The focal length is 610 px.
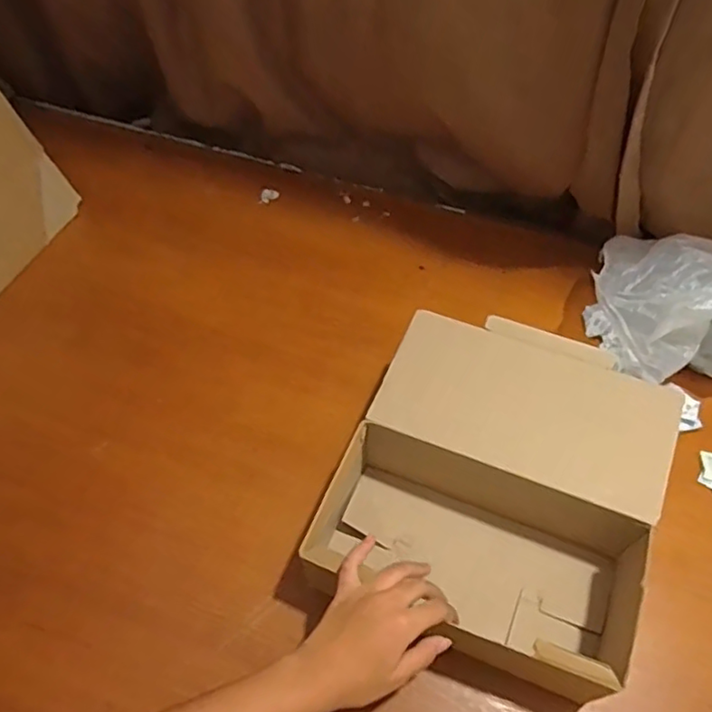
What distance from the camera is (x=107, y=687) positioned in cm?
52.3

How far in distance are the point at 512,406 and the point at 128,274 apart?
0.509 metres

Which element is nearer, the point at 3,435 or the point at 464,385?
the point at 464,385

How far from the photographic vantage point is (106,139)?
929 millimetres

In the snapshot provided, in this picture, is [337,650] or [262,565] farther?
[262,565]

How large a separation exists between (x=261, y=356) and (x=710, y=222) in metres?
0.539

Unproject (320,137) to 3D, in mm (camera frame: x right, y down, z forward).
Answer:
(-49, -305, 899)

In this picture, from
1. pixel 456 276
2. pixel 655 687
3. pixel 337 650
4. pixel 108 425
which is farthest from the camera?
pixel 456 276

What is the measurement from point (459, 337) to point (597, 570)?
0.858 feet

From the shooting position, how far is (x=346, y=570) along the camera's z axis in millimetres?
472

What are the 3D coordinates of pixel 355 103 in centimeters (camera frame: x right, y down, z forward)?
(0.0, -33.1, 84.3)

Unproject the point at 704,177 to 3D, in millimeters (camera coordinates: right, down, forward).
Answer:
(378, -192, 669)

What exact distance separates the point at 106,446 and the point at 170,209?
13.24 inches

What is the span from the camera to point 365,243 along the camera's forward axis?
0.845 meters

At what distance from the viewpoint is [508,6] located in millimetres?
629

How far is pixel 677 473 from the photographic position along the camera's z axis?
0.628m

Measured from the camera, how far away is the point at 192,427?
690 millimetres

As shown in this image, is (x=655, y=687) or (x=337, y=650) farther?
(x=655, y=687)

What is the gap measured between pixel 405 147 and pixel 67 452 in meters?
0.593

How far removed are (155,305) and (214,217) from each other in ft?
0.513

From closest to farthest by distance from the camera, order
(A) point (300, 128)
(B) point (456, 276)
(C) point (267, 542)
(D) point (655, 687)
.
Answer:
(D) point (655, 687) → (C) point (267, 542) → (B) point (456, 276) → (A) point (300, 128)

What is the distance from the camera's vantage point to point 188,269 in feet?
2.621

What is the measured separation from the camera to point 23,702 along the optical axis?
0.514 metres
